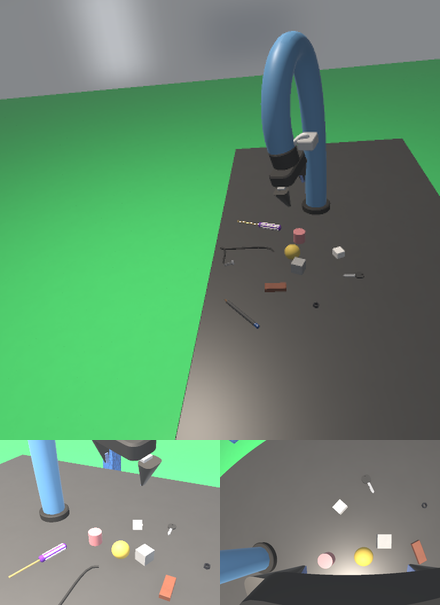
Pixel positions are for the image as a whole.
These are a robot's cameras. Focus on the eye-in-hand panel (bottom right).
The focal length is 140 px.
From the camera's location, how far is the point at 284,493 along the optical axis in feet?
1.265

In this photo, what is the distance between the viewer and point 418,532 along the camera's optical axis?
0.975 ft

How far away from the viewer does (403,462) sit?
12.55 inches

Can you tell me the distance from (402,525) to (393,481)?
110mm

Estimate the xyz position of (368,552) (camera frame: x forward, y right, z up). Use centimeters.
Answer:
(28.7, 8.0, -6.2)

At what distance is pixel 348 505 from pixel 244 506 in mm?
338

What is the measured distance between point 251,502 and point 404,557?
46.6 centimetres

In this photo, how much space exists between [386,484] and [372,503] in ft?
0.208

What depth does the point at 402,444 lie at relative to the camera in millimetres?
322

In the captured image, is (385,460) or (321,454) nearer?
(385,460)

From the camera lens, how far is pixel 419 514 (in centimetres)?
30.0

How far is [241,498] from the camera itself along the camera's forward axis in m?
0.427

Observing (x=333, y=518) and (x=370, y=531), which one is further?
(x=333, y=518)

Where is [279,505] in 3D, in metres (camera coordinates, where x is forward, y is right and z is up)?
(0.386, -0.143, 0.047)

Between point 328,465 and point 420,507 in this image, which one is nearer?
point 420,507

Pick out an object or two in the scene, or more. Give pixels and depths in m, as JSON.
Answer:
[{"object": "key", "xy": [367, 481], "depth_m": 0.333}, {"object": "nut", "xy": [426, 505], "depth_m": 0.294}, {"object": "cylinder", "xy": [326, 560], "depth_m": 0.309}, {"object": "ball", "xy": [363, 556], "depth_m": 0.282}, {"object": "block", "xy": [340, 507], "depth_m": 0.326}, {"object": "cube", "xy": [383, 541], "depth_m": 0.287}]

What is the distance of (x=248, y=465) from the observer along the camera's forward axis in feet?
1.432

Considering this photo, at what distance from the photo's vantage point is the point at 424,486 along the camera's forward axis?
0.301 metres
